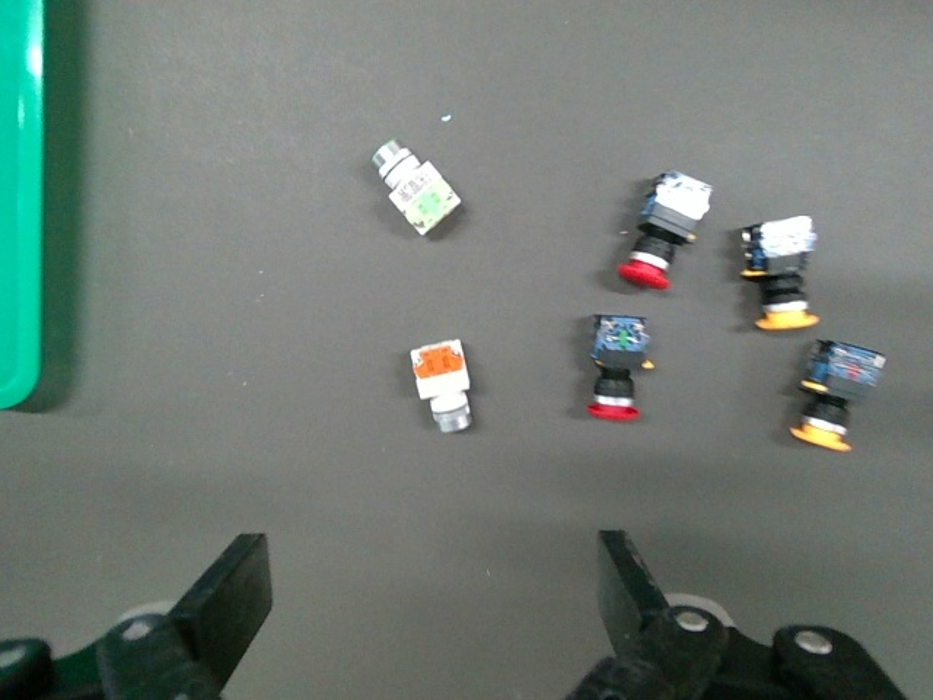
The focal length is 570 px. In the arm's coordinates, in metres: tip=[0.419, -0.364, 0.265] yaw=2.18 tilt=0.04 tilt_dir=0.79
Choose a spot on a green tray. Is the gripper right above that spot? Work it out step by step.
Green tray: pixel (18, 317)
Where the gripper would land: (454, 397)
Gap right in the image ≈ -0.324 m
Gap up in the image ≈ 0.062 m
Image right, in the arm's axes = (cos(yaw), sin(yaw)) = (cos(2.18), sin(2.18)) = (-0.572, 0.820)
Image up, in the arm's axes = (-sin(yaw), cos(yaw)) = (-0.820, -0.572)
Move = gap right × image right + gap up × image up = -0.324 × (-0.572, 0.820) + 0.062 × (-0.820, -0.572) = (0.134, -0.301) m
Goal = tip + move = (0.419, -0.364) + (0.134, -0.301) = (0.553, -0.665) m
Distance to move = √(0.134² + (-0.301)²) = 0.329 m
Lined up (within 0.02 m)? 0.329 ≥ 0.02, so no
